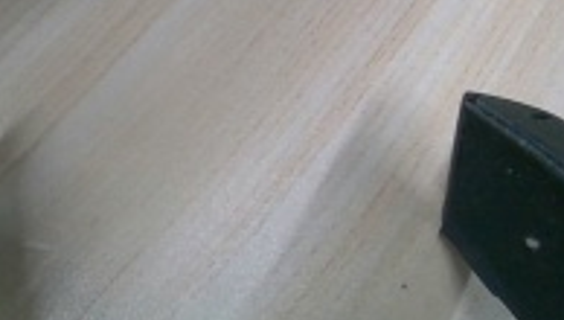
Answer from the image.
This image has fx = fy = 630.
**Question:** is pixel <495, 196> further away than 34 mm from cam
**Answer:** Yes.

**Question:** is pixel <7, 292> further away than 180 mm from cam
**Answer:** No.

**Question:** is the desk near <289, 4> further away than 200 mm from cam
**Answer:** No.

